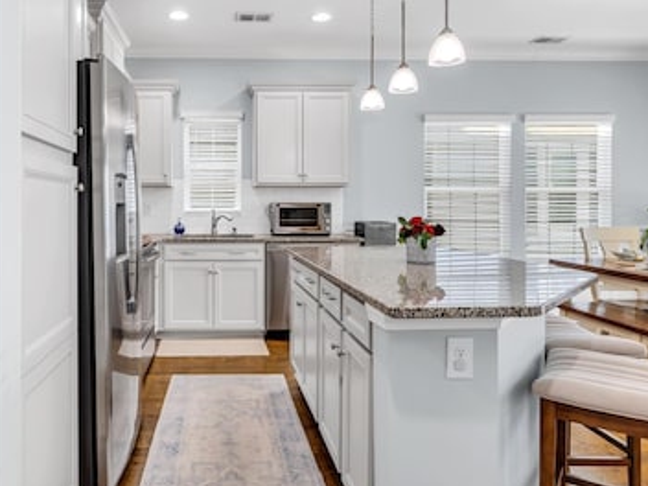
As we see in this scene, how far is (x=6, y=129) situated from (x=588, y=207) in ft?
21.0

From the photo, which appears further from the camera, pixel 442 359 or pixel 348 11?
pixel 348 11

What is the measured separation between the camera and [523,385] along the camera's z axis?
6.62 feet

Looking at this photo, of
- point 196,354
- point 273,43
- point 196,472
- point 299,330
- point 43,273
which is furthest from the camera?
point 273,43

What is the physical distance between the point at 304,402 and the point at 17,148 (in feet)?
8.45

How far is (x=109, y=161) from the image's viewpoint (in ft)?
7.01

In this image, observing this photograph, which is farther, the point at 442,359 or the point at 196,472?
the point at 196,472

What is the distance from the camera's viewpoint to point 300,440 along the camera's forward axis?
2931mm

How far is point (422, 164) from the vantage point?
6081 millimetres

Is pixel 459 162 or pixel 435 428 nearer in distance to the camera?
pixel 435 428

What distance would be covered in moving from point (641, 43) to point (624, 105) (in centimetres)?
66

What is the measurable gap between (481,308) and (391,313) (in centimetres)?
26

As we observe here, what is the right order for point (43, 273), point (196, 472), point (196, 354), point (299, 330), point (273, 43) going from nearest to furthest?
1. point (43, 273)
2. point (196, 472)
3. point (299, 330)
4. point (196, 354)
5. point (273, 43)

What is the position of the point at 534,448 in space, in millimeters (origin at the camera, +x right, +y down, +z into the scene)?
(713, 714, 2142)

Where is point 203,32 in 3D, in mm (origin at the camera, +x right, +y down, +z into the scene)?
(-1129, -1971, 4902)

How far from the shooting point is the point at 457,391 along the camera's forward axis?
5.80ft

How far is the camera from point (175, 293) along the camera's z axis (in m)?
4.95

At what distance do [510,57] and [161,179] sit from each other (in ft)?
12.9

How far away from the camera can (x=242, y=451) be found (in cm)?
276

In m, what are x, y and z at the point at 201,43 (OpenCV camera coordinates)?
(-1.22, -1.98, 5.21)

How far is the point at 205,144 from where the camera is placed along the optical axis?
5542 millimetres

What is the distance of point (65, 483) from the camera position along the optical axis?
1.97 metres

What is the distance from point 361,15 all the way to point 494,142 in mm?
2289
